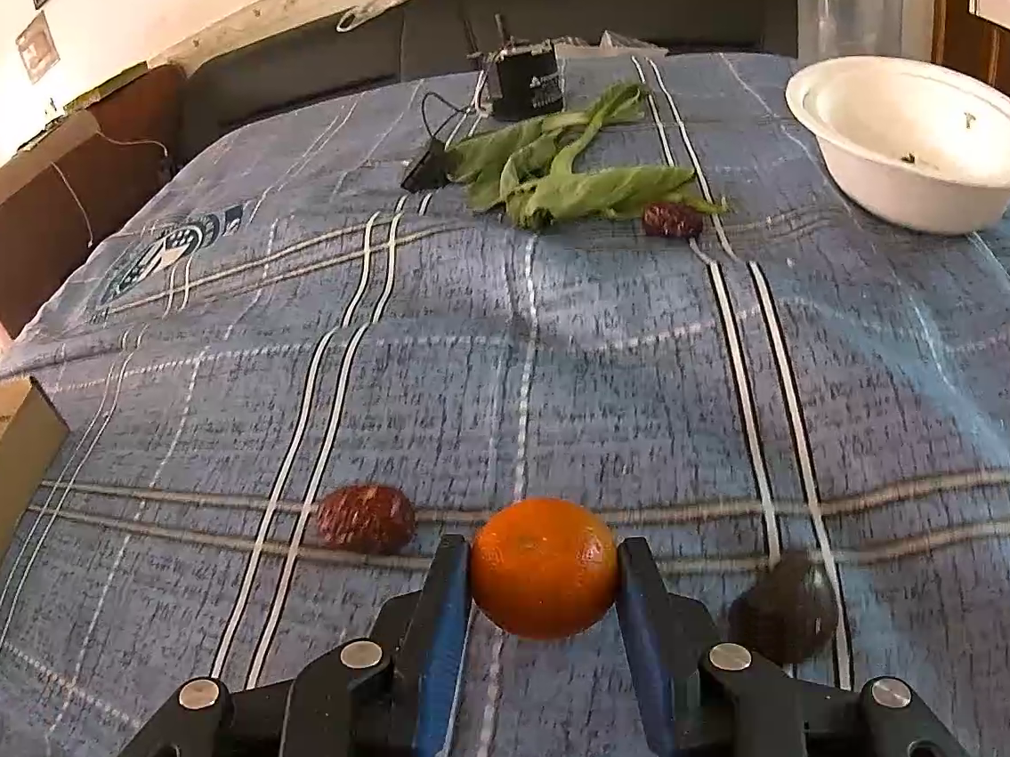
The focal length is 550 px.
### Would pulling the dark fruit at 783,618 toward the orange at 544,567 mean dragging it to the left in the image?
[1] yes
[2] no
1

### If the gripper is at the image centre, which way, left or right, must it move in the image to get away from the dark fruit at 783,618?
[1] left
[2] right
1

